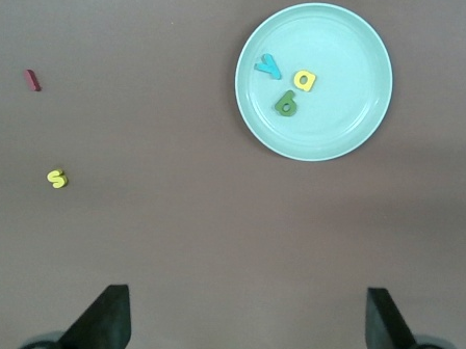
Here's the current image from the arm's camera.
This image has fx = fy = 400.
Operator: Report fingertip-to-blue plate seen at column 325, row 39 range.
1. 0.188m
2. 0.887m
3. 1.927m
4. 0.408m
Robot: 4.
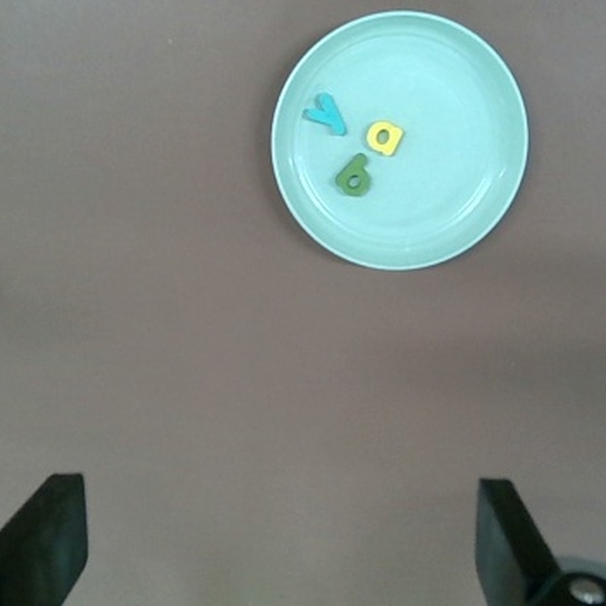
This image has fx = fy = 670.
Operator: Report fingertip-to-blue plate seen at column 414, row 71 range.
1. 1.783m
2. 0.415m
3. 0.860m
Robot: 2.
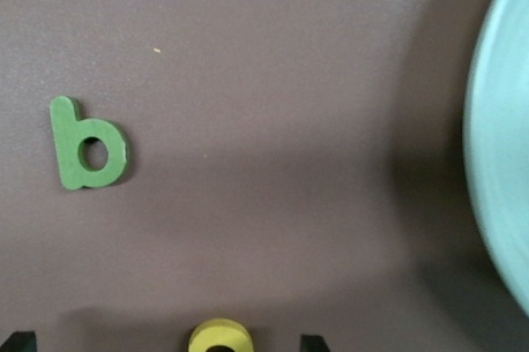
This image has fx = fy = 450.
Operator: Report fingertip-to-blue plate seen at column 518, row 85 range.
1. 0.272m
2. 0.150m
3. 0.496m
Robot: 2.
